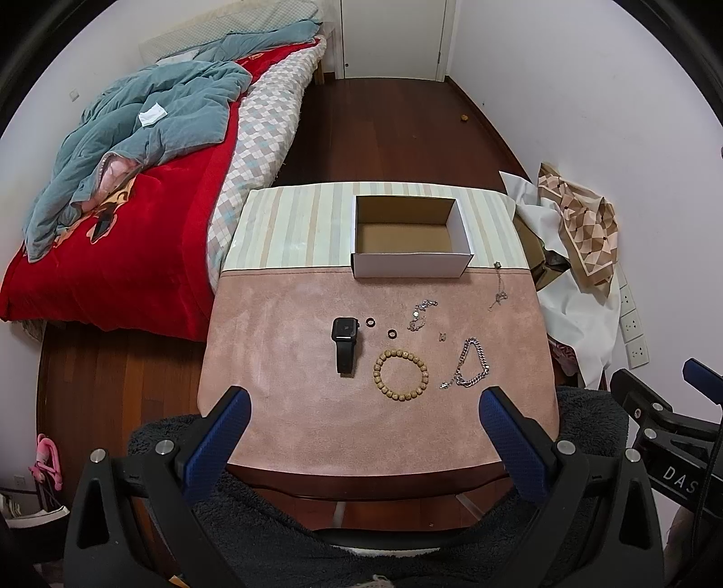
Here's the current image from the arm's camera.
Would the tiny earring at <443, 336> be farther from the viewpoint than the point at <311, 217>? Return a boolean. False
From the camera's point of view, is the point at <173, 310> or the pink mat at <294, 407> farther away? The point at <173, 310>.
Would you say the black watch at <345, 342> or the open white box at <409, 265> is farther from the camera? The open white box.
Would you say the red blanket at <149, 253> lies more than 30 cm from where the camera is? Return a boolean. True
